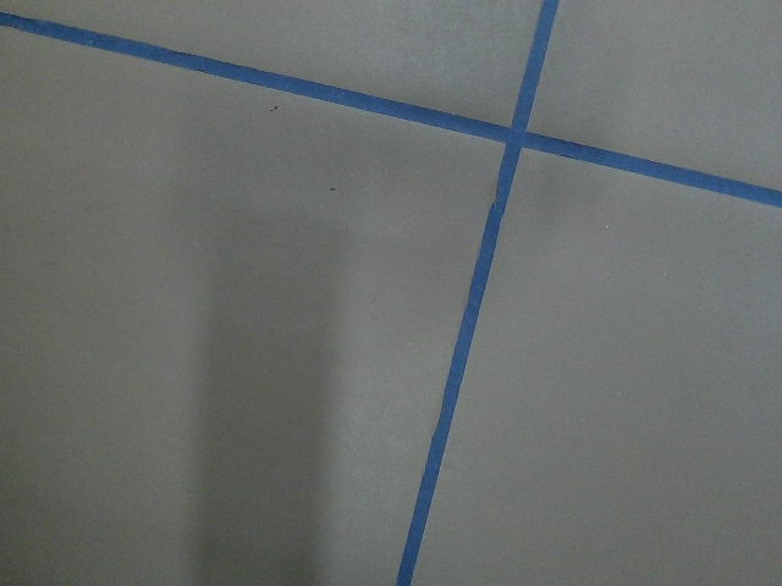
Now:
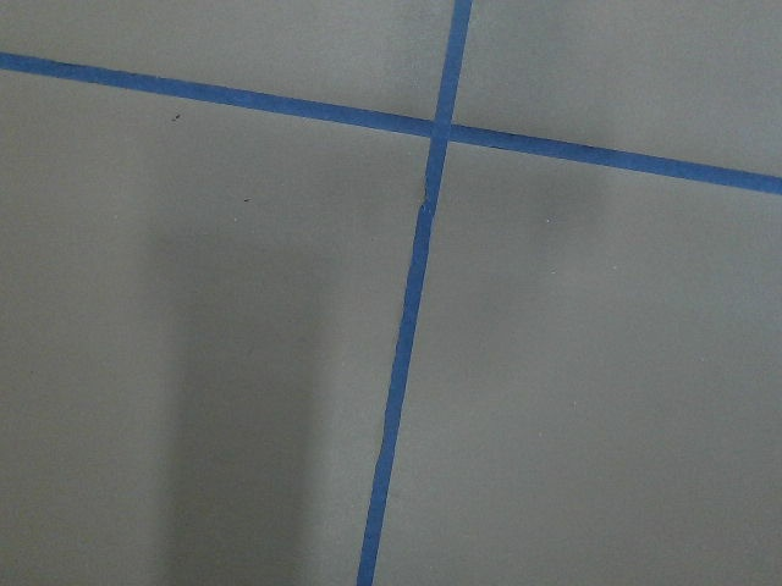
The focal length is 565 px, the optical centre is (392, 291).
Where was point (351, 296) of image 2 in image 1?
[421, 283]
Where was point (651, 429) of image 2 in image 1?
[685, 423]
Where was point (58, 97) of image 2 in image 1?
[167, 82]
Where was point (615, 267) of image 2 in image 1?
[665, 274]
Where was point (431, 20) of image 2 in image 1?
[515, 34]
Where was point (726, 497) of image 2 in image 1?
[748, 490]
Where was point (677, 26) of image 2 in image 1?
[740, 55]
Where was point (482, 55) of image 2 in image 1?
[558, 70]
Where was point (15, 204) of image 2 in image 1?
[121, 178]
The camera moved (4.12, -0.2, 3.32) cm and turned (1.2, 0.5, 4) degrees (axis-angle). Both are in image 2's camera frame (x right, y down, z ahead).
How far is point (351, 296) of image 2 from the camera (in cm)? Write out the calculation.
In image 1: (421, 283)
Lens distortion: small
With the camera's turn undone = (421, 283) rotated by (-1.2, -0.5, -4) degrees = (416, 293)
Disparity in x = 416 - 351 = 65 px
Pixels from centre = 416 - 392 = 24 px
Depth = (focal length * move right - pixels from centre * move ahead) / disparity = (565 * 4.12 - 24 * 3.32) / 65 = (2327.8 - 79.68) / 65 = 2248.12 / 65 = 34.6 cm
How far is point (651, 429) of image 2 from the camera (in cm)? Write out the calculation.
In image 1: (685, 423)
Lens distortion: small
With the camera's turn undone = (685, 423) rotated by (-1.2, -0.5, -4) degrees = (689, 414)
Disparity in x = 689 - 651 = 38 px
Pixels from centre = 689 - 392 = 297 px
Depth = (focal length * move right - pixels from centre * move ahead) / disparity = (565 * 4.12 - 297 * 3.32) / 38 = (2327.8 - 986.04) / 38 = 1341.76 / 38 = 35.3 cm
